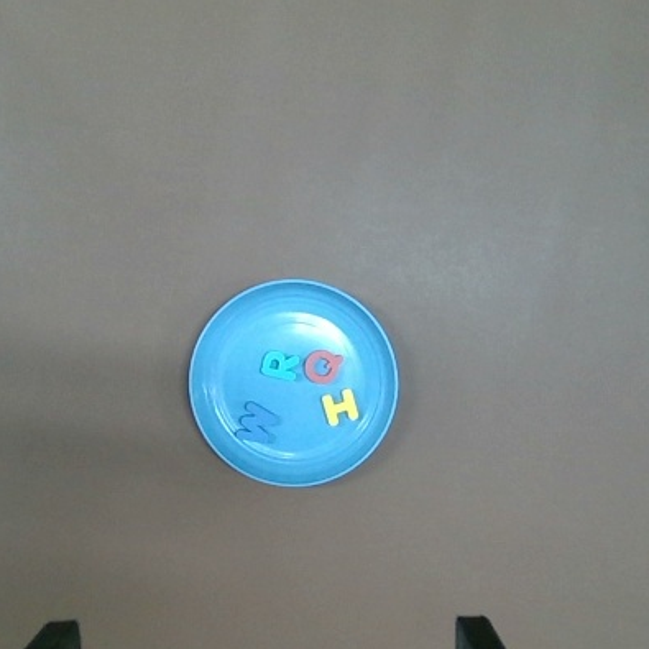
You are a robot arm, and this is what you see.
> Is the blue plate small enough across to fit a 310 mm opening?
Yes
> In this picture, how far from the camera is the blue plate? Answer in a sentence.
The blue plate has a depth from the camera of 616 mm.
